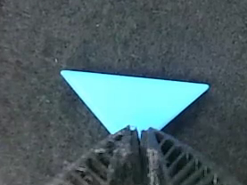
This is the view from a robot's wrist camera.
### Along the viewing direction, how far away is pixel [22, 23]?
Approximately 0.141 meters.

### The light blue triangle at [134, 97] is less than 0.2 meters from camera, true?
yep

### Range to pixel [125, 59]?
It's roughly 0.140 meters from the lens.

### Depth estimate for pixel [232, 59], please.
0.140 meters or so.

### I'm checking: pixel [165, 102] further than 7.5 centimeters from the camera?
yep

